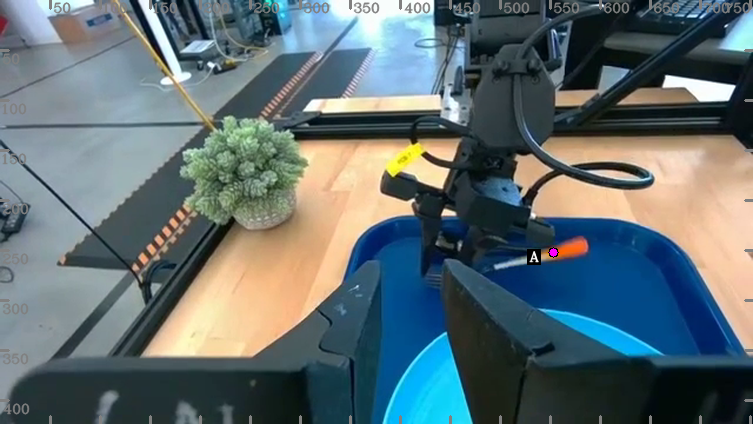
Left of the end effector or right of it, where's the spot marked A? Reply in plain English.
The answer is right.
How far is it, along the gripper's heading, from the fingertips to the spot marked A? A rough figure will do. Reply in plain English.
283mm ahead.
